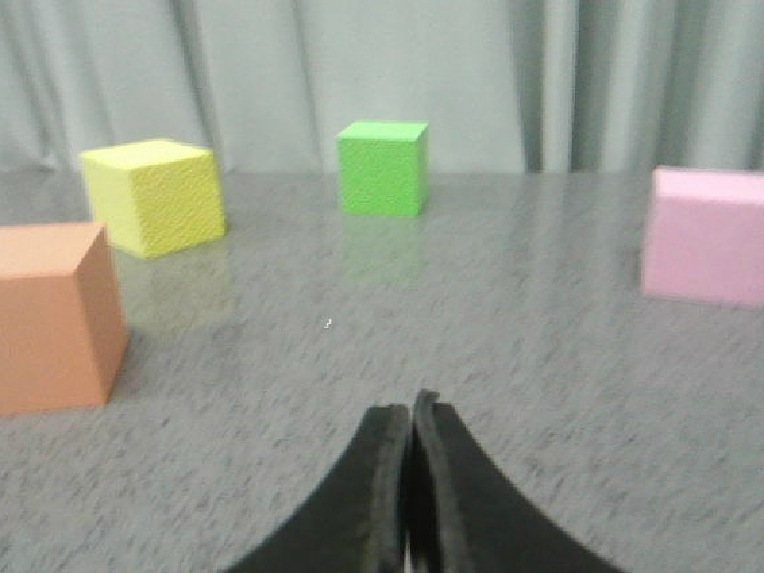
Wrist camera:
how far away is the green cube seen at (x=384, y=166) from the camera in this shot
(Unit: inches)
approx. 19.4 in
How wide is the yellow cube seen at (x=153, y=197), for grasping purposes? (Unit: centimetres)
approx. 8.7 cm
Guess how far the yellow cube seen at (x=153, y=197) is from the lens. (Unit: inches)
approx. 16.6 in
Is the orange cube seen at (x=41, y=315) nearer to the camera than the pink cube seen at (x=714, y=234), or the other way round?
the orange cube
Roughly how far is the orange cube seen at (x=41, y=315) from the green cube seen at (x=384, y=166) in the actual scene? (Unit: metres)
approx. 0.286 m
